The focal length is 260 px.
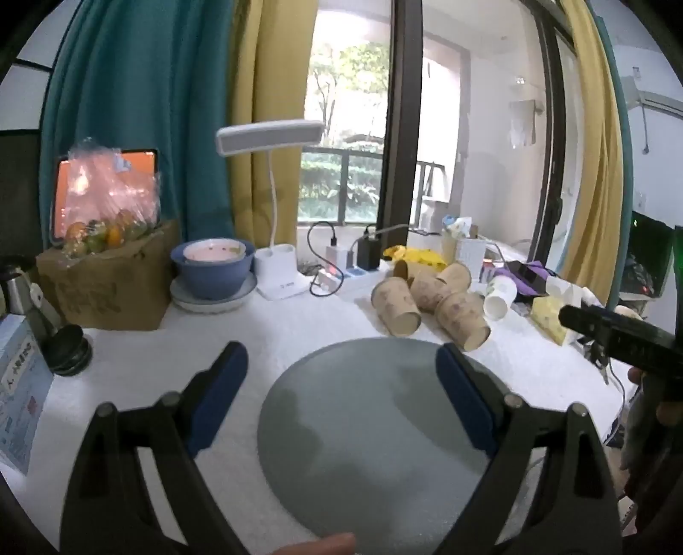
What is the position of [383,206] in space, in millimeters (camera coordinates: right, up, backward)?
(124, 198, -709)

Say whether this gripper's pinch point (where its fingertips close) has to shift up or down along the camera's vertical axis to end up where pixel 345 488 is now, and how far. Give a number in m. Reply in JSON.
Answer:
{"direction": "down", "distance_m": 0.154}

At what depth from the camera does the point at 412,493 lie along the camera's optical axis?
172 mm

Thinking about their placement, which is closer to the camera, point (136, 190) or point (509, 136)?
point (136, 190)

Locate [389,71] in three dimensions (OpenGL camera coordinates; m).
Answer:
(0.148, 0.609, -0.592)

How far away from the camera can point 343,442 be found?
0.750ft

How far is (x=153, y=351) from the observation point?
30.5 cm

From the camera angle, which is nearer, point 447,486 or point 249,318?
point 447,486

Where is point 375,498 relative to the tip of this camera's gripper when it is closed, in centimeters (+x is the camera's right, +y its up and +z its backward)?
(3.2, -16.1, -3.9)

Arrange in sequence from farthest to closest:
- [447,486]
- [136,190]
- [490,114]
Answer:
[490,114] > [136,190] > [447,486]

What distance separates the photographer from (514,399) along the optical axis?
6.8 cm

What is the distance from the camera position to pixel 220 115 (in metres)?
0.375

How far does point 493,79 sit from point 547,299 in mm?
960

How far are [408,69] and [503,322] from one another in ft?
2.270

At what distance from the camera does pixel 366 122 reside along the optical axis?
2.428ft

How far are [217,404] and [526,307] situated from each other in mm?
635

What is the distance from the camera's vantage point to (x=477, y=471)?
18.5 centimetres

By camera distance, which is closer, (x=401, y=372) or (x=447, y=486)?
(x=447, y=486)

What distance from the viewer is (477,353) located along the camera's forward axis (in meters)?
0.370

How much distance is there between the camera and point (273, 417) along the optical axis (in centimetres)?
24.9

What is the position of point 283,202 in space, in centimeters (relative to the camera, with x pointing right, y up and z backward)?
(-11.3, 15.2, -50.9)

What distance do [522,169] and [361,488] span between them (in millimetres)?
1318

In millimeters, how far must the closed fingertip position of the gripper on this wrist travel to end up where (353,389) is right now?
198

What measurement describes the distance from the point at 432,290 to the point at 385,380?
0.203 metres

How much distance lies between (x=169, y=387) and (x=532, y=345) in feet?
1.907

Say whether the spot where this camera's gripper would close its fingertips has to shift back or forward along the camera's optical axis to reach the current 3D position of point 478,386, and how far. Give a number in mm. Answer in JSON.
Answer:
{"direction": "back", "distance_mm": 53}

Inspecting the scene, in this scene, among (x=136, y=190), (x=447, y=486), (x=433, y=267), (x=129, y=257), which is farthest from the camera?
(x=433, y=267)
